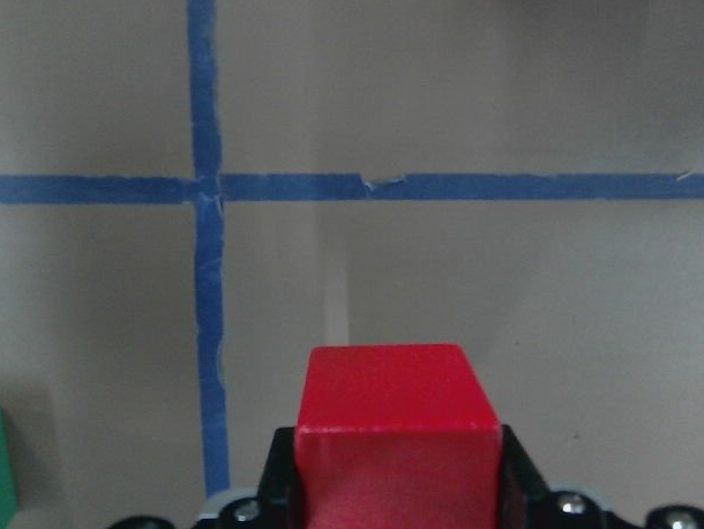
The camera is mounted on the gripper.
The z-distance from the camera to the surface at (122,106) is 18.0 cm.
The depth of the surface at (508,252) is 20.8 cm.
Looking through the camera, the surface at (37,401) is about 20.3 cm away.
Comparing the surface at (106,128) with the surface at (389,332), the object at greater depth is the surface at (389,332).
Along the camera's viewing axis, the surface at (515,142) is 19.7 cm out.
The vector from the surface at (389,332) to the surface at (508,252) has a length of 5.6 cm.
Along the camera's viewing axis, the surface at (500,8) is 18.5 cm out.
